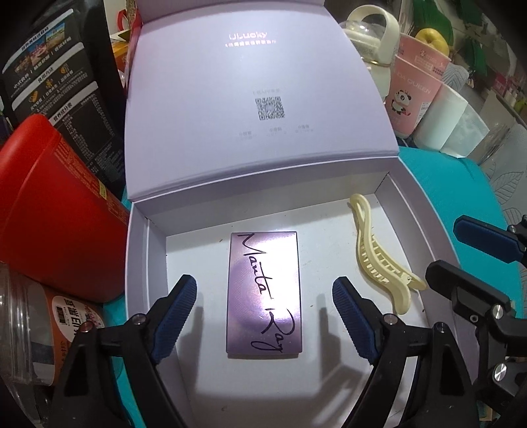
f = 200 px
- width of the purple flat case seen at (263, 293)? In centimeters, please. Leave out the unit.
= 4.9
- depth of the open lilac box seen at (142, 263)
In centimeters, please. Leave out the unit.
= 11.5
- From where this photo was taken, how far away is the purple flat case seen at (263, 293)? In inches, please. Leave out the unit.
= 5.1
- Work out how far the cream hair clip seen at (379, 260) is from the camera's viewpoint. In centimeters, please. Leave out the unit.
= 13.7
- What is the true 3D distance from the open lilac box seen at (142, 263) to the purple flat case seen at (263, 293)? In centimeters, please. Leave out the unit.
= 8.4
